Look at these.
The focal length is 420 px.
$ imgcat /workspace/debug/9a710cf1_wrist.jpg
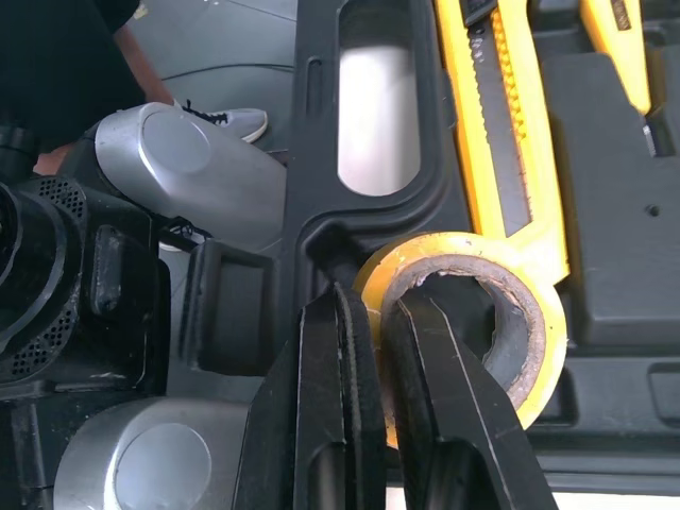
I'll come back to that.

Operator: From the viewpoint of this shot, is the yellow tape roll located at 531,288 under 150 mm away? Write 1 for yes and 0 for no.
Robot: 1
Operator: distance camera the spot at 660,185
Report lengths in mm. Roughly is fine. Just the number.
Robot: 119
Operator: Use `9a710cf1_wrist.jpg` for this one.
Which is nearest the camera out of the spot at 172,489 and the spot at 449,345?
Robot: spot at 449,345
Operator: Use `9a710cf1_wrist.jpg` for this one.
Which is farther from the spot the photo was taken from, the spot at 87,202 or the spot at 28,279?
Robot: spot at 87,202
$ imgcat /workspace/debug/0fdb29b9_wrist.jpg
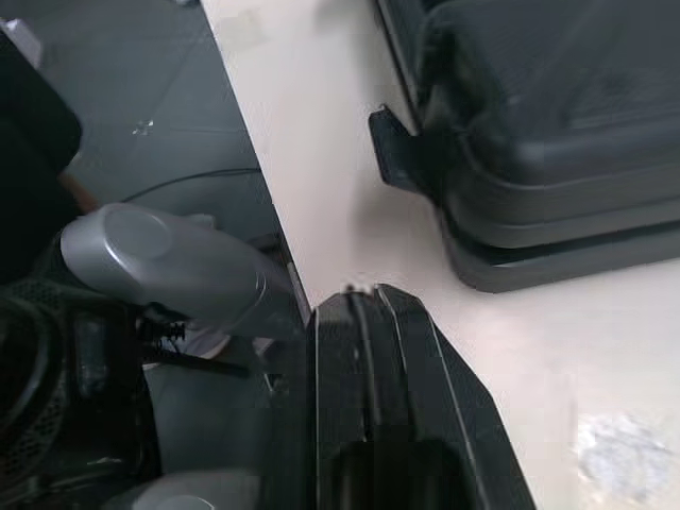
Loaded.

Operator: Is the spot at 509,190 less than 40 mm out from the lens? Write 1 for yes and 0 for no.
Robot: 0
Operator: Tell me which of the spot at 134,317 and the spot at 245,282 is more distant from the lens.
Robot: spot at 245,282
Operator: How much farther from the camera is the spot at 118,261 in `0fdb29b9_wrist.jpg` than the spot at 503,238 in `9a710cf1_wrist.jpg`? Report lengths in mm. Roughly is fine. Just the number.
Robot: 217
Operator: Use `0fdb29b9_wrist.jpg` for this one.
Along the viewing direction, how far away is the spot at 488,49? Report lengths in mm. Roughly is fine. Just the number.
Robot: 94
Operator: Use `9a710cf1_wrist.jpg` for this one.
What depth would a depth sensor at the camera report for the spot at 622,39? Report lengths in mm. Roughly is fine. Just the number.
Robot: 136
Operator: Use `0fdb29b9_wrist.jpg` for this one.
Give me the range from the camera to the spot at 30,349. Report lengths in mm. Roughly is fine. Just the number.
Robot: 235
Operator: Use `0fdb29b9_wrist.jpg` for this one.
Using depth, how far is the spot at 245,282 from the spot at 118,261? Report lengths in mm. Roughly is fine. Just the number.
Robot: 142
